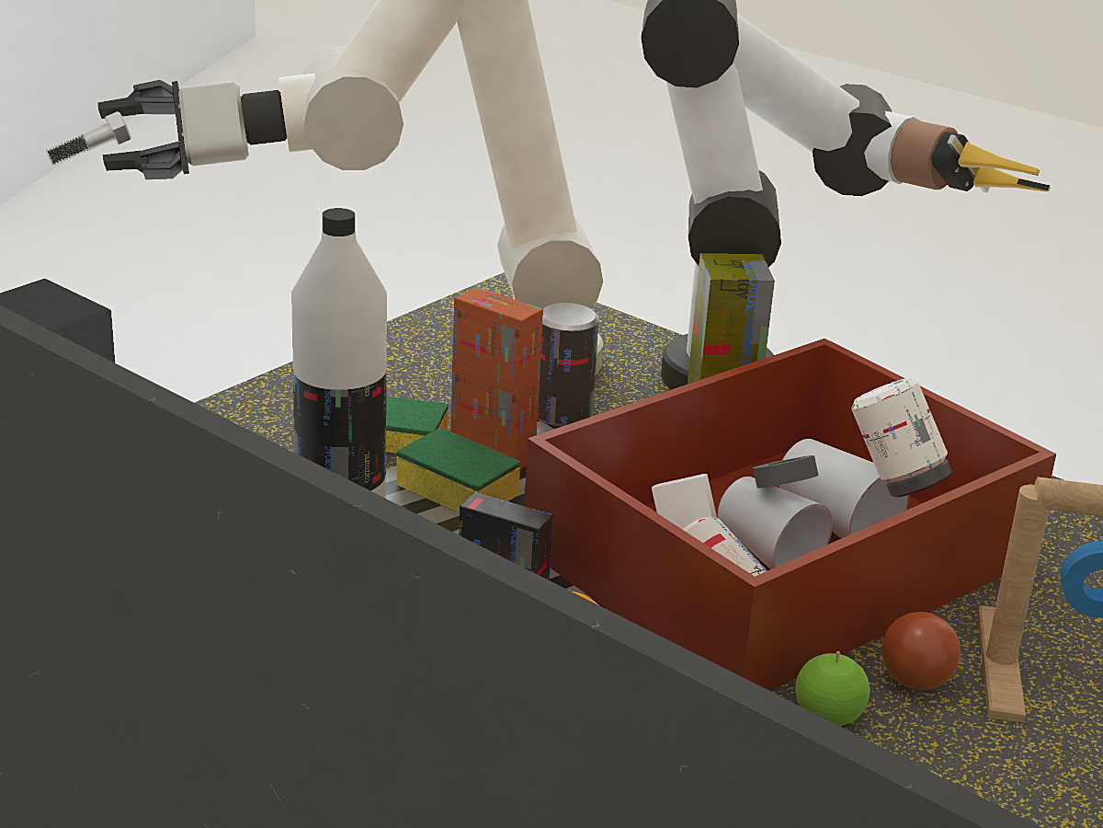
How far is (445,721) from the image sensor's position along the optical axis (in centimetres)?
108.7

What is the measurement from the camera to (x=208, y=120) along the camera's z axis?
1.807 meters

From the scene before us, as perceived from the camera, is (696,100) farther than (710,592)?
Yes

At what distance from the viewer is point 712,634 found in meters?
1.470

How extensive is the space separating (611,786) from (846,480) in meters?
0.716

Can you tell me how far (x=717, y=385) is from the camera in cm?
174.1

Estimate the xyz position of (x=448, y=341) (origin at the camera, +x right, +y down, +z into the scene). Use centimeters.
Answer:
(-12.3, -8.6, 206.9)

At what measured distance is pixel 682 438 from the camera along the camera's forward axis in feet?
5.707

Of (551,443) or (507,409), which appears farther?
(507,409)

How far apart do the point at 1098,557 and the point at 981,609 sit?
0.506 ft

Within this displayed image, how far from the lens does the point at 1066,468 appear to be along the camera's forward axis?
3.800 meters

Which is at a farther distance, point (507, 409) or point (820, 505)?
point (507, 409)

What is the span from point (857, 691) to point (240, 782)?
0.504 meters

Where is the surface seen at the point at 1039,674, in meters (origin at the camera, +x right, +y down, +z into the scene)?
(0.430, 0.230, 1.532)

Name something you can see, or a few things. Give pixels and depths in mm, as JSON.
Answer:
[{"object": "jar", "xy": [902, 437], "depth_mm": 1594}, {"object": "sponge", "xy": [455, 469], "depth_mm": 1714}]

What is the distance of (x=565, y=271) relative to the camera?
1917 mm

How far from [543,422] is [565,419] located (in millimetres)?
29

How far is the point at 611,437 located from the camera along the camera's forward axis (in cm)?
167.1
